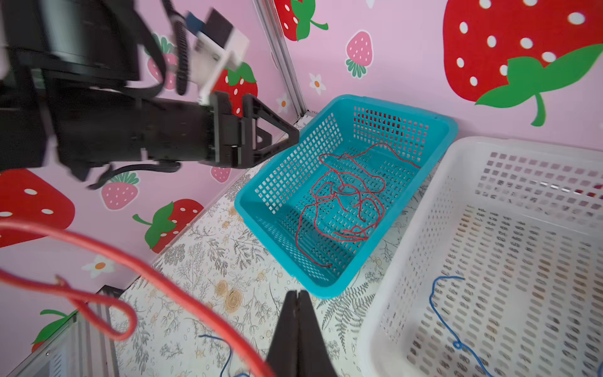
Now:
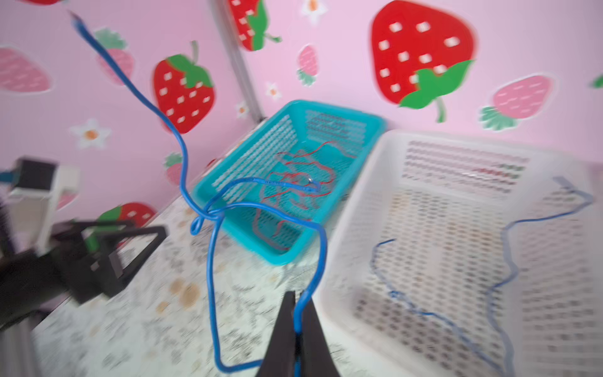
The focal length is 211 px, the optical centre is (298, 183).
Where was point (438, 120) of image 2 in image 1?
[534, 122]
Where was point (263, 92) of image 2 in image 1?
[306, 84]
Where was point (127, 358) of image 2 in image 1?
[179, 351]
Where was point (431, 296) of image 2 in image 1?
[510, 355]
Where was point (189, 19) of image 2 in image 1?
[232, 12]
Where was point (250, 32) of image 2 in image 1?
[294, 20]
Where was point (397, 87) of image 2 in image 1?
[477, 80]
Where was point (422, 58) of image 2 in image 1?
[521, 43]
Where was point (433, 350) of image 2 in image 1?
out of view
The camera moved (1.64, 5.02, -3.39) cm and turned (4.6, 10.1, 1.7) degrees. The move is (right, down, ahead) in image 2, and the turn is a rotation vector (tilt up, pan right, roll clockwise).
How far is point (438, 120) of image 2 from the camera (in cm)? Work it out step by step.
Match in image 1: (534, 122)
Lens distortion: small
Corrected for the turn = (534, 122) rotated by (-4.6, -10.1, -1.7) degrees = (459, 142)
Shift in y = 142 - 120 = 22 px
Pixels from centre = 142 - 183 = -41 px
Depth = (focal length × move down - pixels from centre × move ahead) / shift = (211 × 5.02 - (-41) × (-3.39)) / 22 = (1059.22 - 138.99) / 22 = 920.23 / 22 = 41.8 cm
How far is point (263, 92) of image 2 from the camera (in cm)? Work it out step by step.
Match in image 1: (306, 84)
Lens distortion: small, but non-square pixels can throw off triangulation
Estimated depth ≈ 69.3 cm
